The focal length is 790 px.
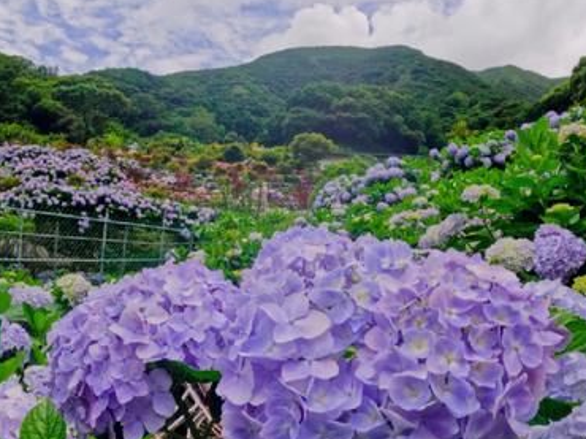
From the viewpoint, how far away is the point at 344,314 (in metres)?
0.78

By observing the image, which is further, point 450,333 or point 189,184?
point 189,184

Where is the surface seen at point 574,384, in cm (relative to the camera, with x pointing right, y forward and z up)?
(32, 87, -19)

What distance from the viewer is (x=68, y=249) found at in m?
14.7

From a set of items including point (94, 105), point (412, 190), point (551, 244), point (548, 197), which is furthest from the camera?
point (94, 105)

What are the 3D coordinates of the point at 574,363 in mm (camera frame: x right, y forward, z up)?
(322, 879, -165)

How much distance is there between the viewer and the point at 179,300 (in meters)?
0.97

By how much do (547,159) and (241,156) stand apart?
2419 centimetres

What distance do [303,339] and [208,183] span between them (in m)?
19.3

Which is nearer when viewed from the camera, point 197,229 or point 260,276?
point 260,276

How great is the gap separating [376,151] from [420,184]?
22.7 meters

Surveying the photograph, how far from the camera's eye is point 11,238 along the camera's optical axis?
45.8ft

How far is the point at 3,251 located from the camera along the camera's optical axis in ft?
45.0

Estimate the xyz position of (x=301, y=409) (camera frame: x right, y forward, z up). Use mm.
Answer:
(9, 760, -184)

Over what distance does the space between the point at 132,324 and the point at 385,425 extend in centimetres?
35

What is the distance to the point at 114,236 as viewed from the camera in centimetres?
1629

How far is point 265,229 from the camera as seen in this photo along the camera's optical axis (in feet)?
32.6

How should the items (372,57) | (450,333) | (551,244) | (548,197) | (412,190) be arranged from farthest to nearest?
(372,57), (412,190), (548,197), (551,244), (450,333)

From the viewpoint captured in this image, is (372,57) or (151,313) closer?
(151,313)

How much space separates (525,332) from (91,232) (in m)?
15.9

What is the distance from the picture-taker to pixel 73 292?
4.00 metres

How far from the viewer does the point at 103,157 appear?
67.6 ft

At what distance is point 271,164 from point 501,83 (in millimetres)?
19145
